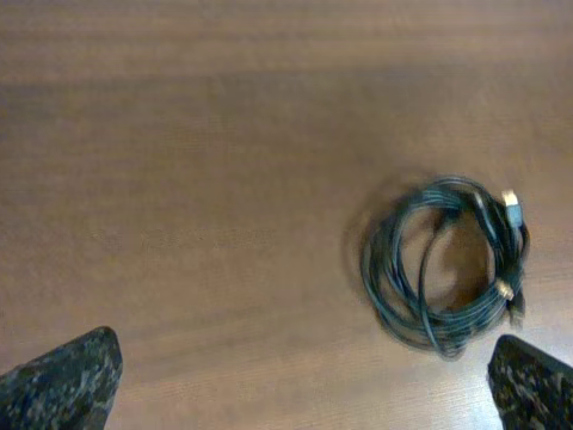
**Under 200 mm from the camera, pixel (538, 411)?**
Yes.

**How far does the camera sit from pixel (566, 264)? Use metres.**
The depth is 0.387 m.

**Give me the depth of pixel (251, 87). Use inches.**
Maybe 15.6 in.

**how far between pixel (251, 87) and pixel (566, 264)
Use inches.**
I get 14.9 in.

